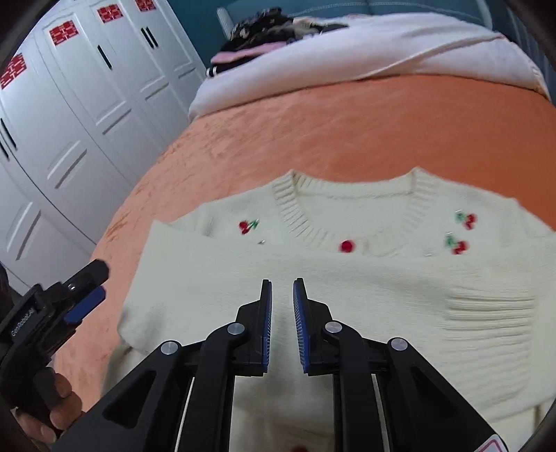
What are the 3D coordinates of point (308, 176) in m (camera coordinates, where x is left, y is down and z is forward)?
(-0.035, -0.070, 0.251)

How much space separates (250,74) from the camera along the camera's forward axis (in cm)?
52.1

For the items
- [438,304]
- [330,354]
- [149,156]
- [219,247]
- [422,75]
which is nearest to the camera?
[330,354]

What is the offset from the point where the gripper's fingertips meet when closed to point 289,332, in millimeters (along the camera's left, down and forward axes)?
(-6, 34, 15)

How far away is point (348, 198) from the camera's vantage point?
0.712ft

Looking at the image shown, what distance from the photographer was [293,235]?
201 mm

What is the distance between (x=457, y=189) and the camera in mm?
156

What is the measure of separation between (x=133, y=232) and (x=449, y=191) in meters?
0.490

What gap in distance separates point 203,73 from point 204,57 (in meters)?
0.163

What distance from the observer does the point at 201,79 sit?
1437 millimetres

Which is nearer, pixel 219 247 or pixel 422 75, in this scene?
pixel 219 247

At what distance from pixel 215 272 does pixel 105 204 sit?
1147mm

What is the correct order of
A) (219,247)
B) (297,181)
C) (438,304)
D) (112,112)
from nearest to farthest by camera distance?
(438,304) < (219,247) < (297,181) < (112,112)

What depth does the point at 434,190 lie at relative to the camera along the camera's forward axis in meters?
0.166

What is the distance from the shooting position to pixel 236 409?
0.391ft

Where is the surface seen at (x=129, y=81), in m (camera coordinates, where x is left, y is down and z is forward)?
(0.961, -0.980, 0.859)

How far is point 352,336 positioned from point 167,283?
20.0 cm

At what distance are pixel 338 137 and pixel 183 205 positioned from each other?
0.273m

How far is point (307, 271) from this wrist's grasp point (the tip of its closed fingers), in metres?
0.045

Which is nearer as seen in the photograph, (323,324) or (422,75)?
(323,324)

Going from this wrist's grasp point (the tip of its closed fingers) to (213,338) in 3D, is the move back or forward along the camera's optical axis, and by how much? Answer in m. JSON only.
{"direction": "back", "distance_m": 0.058}

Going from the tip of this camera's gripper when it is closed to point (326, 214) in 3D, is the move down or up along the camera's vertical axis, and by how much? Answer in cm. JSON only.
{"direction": "up", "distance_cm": 5.6}

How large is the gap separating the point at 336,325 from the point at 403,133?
30.3cm

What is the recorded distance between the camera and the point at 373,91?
15.02 inches

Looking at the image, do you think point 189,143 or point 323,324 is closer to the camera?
point 323,324

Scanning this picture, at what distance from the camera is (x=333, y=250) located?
176 mm

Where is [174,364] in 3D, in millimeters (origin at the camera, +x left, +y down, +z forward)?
(36, 44, 58)
